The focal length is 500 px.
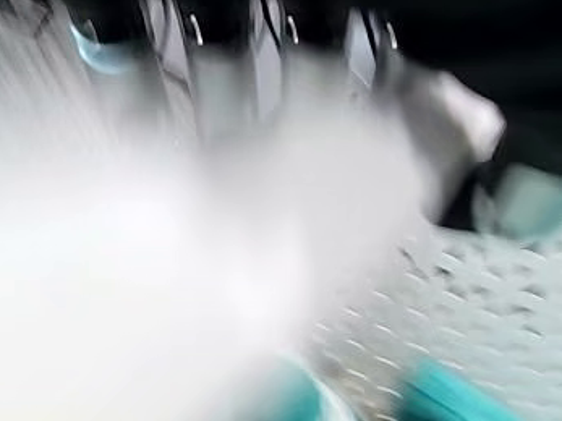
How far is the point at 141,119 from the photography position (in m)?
0.19

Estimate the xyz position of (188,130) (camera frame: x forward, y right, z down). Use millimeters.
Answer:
(155, -28, -24)

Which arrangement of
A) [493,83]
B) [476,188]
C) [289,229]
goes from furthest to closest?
1. [289,229]
2. [476,188]
3. [493,83]

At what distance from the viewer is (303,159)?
0.15 meters

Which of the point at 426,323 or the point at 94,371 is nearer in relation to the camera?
the point at 94,371

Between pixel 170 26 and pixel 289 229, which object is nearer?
pixel 170 26

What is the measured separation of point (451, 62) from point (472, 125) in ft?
0.16

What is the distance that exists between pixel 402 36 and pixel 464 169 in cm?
5.3

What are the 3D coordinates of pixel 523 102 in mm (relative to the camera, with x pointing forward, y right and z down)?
(68, 32, -14)

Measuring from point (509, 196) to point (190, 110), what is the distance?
7.5 cm

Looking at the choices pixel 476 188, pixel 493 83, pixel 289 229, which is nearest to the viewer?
pixel 493 83

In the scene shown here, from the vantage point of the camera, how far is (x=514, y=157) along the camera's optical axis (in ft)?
0.28

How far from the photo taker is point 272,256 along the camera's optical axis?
17.6 cm

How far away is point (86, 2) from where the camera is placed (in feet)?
0.25

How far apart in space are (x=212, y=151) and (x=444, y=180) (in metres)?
0.07

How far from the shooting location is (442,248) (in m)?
0.19

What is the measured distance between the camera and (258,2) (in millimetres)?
77

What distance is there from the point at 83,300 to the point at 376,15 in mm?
132

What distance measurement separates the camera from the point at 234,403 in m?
0.15

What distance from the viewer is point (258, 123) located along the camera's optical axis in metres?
0.14

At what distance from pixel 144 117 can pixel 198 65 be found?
9.7 centimetres

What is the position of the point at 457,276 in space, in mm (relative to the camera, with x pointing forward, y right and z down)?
(198, 70, 26)

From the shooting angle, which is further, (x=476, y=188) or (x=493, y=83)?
(x=476, y=188)
